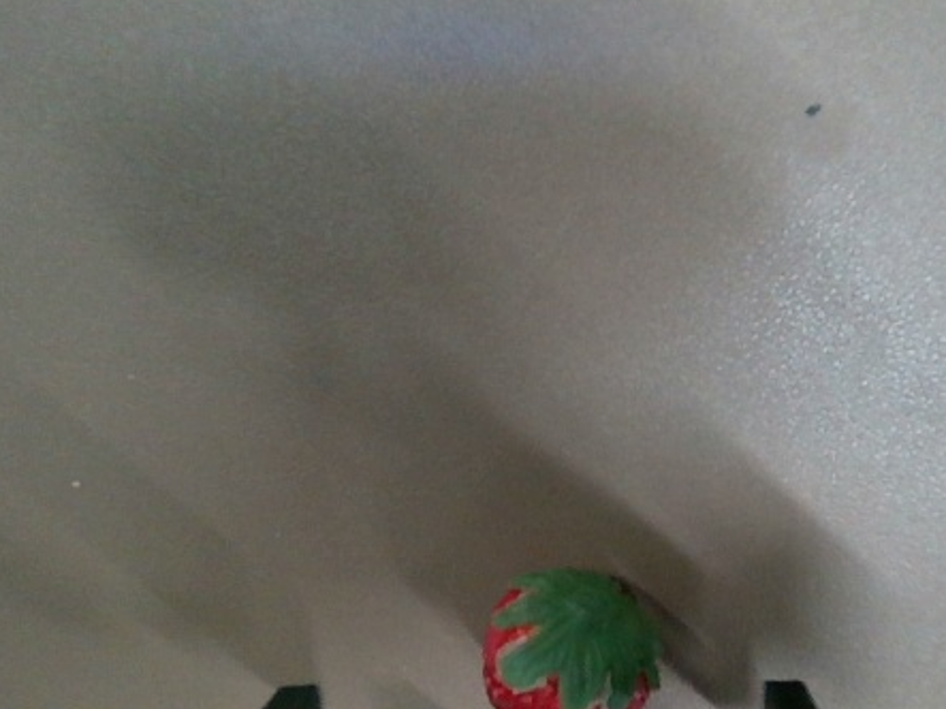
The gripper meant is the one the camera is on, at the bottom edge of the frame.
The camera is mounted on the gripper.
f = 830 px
> Give the straight-line distance between the strawberry and the tool tip.
Approximately 3.1cm
